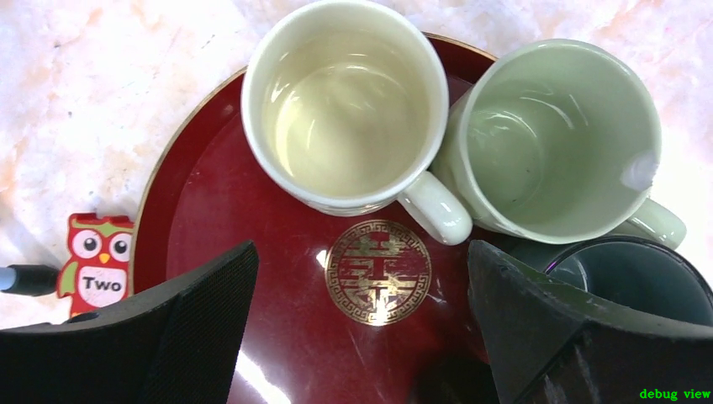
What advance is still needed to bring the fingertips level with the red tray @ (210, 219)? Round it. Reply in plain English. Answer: Ignoring sideways offset, the red tray @ (210, 219) is ahead of the fingertips along the gripper's pointing direction by 0.06 m.
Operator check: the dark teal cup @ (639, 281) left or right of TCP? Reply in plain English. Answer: Compared with the jaws, the dark teal cup @ (639, 281) is off to the right.
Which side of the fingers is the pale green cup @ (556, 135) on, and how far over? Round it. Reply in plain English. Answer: The off-center distance of the pale green cup @ (556, 135) from the gripper centerline is 0.12 m right.
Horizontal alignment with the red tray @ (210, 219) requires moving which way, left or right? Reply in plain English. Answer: To line up with the red tray @ (210, 219), the gripper must shift left.
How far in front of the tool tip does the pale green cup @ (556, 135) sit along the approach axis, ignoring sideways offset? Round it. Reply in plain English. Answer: Moving straight along its axis, the tool tip reaches the level of the pale green cup @ (556, 135) after 0.09 m.
